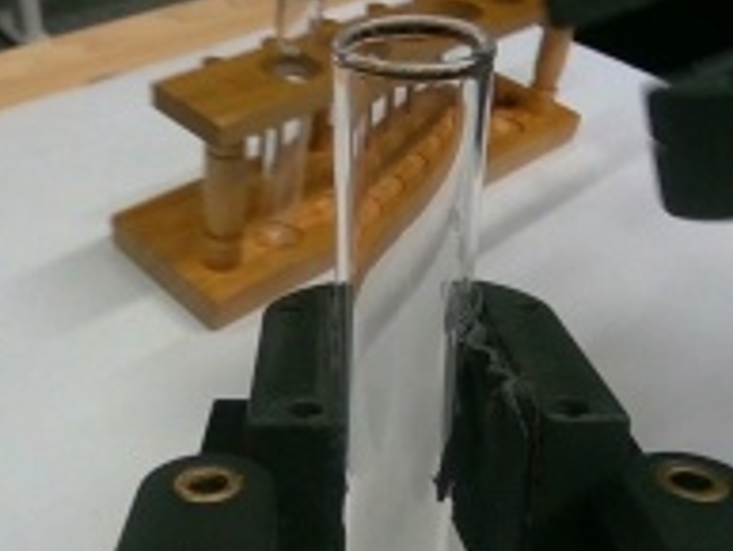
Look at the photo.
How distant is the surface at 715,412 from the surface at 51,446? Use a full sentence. From the surface at 51,446 to the surface at 715,412 it is 23.2 cm.
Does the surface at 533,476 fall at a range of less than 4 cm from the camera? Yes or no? No
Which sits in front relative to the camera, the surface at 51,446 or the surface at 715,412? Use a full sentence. When the surface at 51,446 and the surface at 715,412 are compared by distance to the camera, the closer is the surface at 51,446.
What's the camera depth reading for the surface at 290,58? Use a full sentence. The surface at 290,58 lies at roughly 29.0 cm from the camera.
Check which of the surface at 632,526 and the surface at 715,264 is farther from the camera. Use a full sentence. From the camera's viewpoint, the farther of the surface at 632,526 and the surface at 715,264 is the surface at 715,264.
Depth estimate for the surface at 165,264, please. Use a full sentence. The image puts the surface at 165,264 at a depth of 30.9 cm.
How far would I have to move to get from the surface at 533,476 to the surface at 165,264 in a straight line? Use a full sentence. The straight-line distance between the surface at 533,476 and the surface at 165,264 is 25.6 cm.
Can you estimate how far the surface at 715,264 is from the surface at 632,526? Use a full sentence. The distance from the surface at 632,526 to the surface at 715,264 is 34.0 cm.
